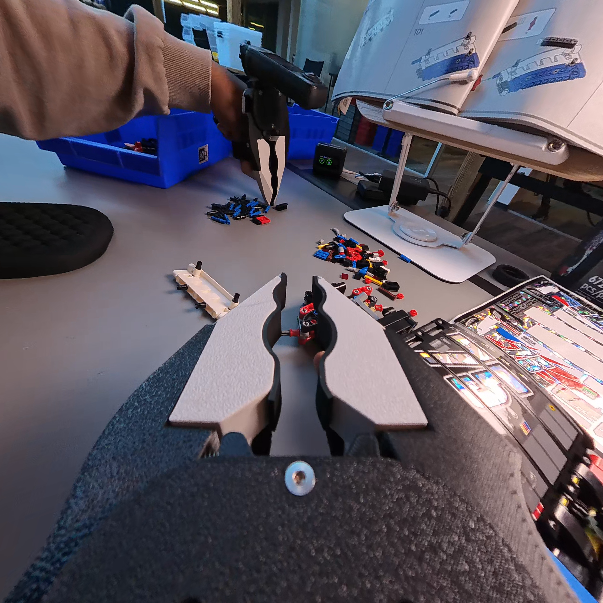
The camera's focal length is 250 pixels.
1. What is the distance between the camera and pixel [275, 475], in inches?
It's roughly 2.0 inches from the lens.
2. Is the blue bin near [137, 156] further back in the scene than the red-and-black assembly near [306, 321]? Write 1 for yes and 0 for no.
1
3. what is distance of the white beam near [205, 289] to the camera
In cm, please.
That's 25.2 centimeters.
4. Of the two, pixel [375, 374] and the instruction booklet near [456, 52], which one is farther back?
That would be the instruction booklet near [456, 52].
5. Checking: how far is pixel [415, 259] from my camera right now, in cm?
Pixel [415, 259] sits about 36.9 centimeters away.
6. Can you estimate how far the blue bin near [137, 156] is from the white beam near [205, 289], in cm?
Roughly 28.4 centimeters in a straight line.
